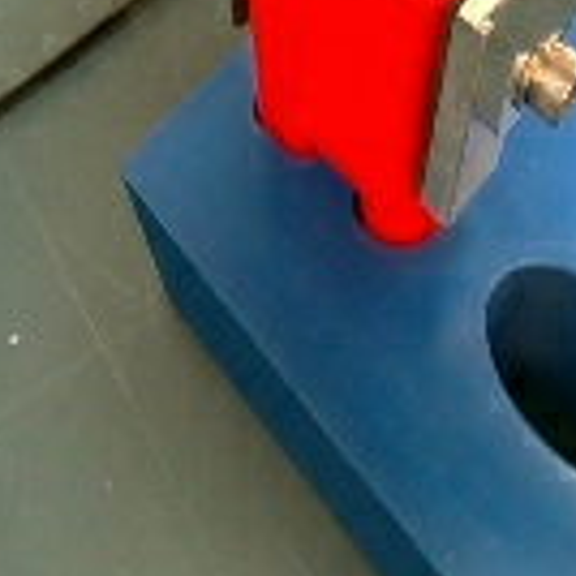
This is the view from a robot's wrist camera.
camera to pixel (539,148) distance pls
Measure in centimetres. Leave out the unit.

16.2

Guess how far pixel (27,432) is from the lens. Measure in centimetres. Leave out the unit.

20.3

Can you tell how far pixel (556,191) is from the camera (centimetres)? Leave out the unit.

15.4

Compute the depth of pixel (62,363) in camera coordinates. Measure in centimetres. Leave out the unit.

21.1

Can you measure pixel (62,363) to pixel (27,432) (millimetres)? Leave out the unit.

18

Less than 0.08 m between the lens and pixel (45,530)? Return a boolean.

False

